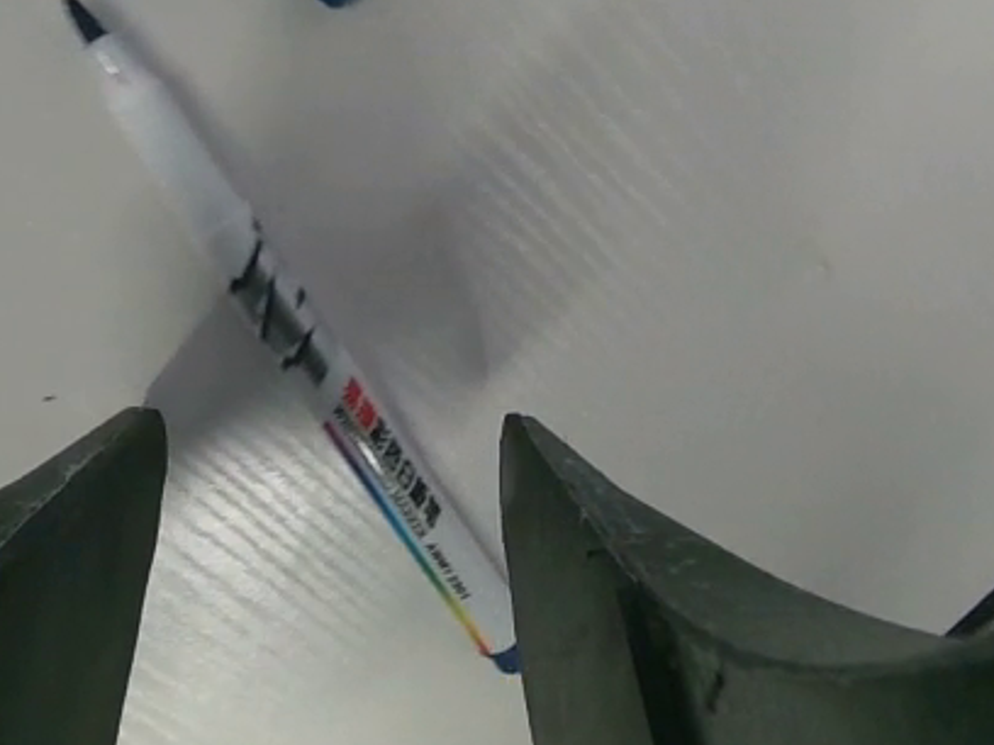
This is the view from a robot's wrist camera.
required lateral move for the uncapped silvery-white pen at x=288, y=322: left
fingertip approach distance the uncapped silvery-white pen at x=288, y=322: 1.2 cm
